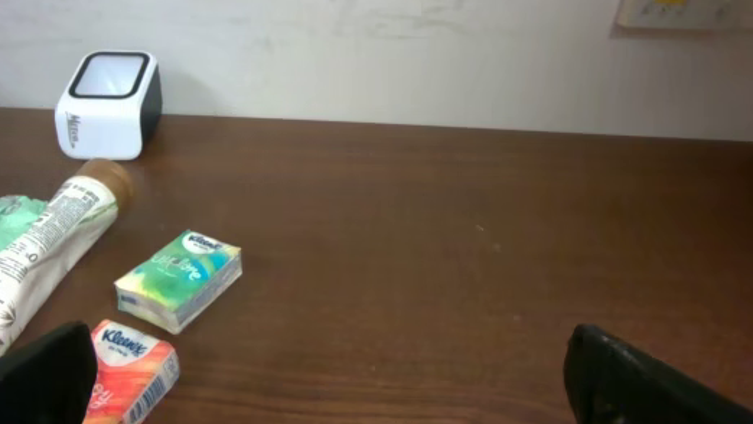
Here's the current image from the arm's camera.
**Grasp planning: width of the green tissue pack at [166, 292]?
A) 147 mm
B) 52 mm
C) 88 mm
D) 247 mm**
B)

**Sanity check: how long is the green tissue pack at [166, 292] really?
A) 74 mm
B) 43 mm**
A)

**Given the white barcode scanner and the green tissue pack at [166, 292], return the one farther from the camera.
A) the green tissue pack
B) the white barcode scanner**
B)

